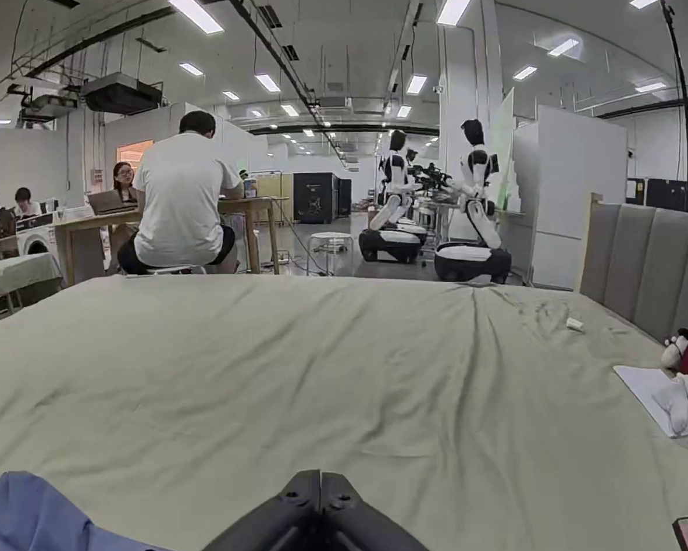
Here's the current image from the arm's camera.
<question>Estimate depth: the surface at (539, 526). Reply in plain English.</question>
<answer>In camera coordinates, the surface at (539, 526) has a depth of 8.4 inches.</answer>
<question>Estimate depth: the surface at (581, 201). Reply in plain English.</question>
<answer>In camera coordinates, the surface at (581, 201) has a depth of 103.1 inches.</answer>
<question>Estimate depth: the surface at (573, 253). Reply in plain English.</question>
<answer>In camera coordinates, the surface at (573, 253) has a depth of 107.8 inches.</answer>
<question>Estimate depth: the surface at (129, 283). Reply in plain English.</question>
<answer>In camera coordinates, the surface at (129, 283) has a depth of 41.8 inches.</answer>
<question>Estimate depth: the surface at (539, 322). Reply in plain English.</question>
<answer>In camera coordinates, the surface at (539, 322) has a depth of 29.2 inches.</answer>
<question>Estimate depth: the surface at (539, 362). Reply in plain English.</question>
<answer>In camera coordinates, the surface at (539, 362) has a depth of 21.1 inches.</answer>
